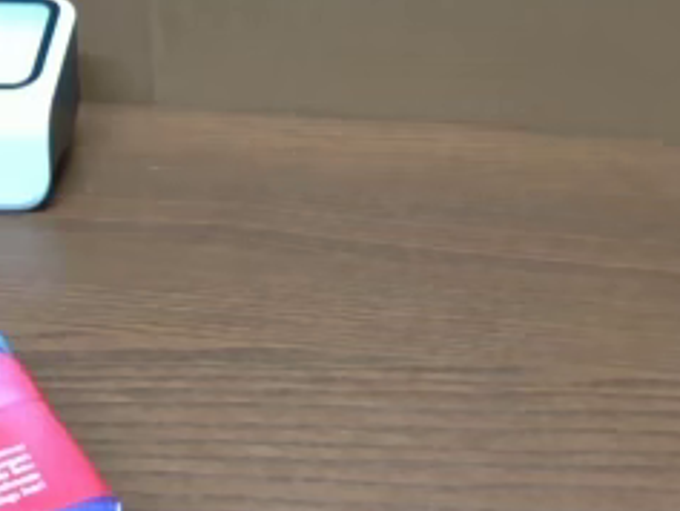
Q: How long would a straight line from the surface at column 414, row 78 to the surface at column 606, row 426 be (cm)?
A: 31.1
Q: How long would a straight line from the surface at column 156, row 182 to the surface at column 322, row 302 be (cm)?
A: 15.4
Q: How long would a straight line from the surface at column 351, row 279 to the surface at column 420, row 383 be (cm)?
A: 8.2
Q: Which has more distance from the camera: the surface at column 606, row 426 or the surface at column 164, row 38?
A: surface at column 164, row 38
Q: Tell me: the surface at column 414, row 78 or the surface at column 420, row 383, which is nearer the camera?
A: surface at column 420, row 383
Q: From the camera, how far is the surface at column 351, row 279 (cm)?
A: 46.8
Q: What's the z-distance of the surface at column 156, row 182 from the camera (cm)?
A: 54.6
